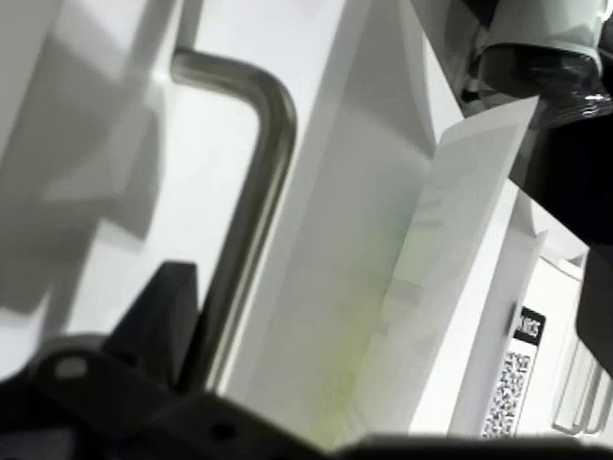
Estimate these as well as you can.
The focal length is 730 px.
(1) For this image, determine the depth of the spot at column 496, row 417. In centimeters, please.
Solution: The spot at column 496, row 417 sits about 61.3 centimeters away.
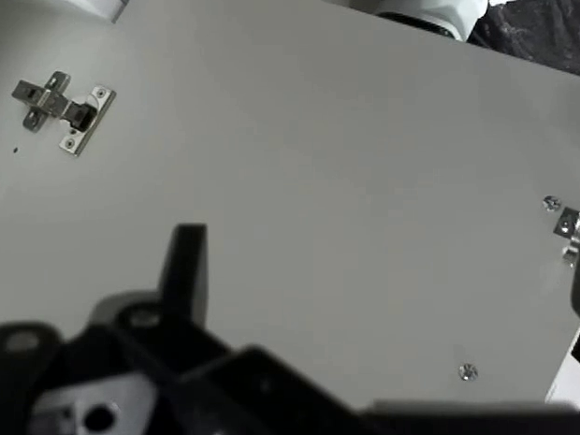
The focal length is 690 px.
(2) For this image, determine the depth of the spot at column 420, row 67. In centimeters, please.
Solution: The spot at column 420, row 67 sits about 43.8 centimeters away.
